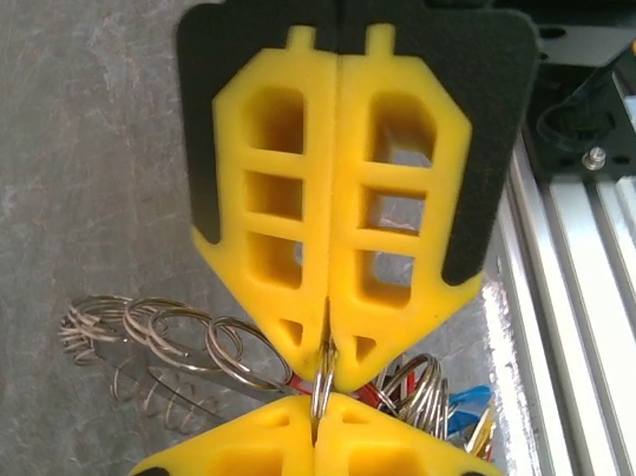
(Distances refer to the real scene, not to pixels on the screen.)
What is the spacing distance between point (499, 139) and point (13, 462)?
0.940ft

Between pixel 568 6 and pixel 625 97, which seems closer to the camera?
pixel 568 6

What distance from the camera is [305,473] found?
0.063 meters

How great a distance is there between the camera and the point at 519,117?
2.44 inches

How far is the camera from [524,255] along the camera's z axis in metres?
0.287

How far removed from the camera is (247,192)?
0.258ft

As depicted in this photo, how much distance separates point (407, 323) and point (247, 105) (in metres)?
0.044

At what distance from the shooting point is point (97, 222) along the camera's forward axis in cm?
31.0

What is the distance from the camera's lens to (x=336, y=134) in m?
0.070

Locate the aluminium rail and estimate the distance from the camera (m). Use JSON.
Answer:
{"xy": [596, 316], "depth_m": 0.263}

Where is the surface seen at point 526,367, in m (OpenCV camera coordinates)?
(0.113, 0.070, 0.251)

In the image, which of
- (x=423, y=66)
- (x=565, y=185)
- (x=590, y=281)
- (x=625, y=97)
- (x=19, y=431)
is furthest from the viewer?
(x=625, y=97)

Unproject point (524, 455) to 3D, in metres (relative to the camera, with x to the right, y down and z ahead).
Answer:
(0.103, 0.108, 0.230)

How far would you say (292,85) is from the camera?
0.225ft

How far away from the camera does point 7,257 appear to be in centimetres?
29.9

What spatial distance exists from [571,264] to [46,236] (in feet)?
1.101

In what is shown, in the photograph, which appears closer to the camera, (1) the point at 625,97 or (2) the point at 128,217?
(2) the point at 128,217

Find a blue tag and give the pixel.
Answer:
(473, 401)

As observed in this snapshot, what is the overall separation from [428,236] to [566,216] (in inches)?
10.39
